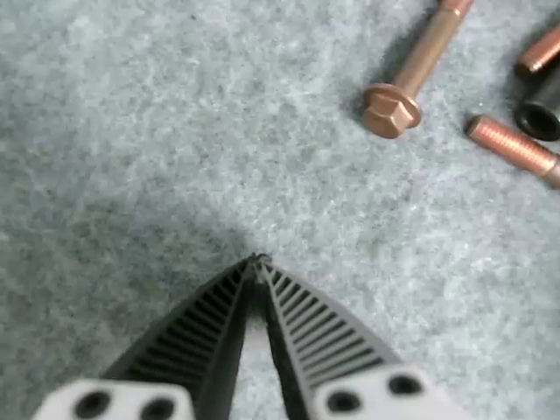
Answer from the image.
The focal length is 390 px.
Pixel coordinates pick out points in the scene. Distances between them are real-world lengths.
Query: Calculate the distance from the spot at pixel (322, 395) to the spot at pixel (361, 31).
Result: Approximately 127 mm.
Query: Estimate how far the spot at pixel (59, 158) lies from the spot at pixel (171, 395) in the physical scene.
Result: Estimated: 104 mm.
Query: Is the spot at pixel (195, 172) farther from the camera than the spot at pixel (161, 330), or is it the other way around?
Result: The spot at pixel (195, 172) is deeper.
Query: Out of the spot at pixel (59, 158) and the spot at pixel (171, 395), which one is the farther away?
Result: I'd go with the spot at pixel (59, 158).
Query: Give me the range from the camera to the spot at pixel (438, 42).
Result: It's 139 mm away.
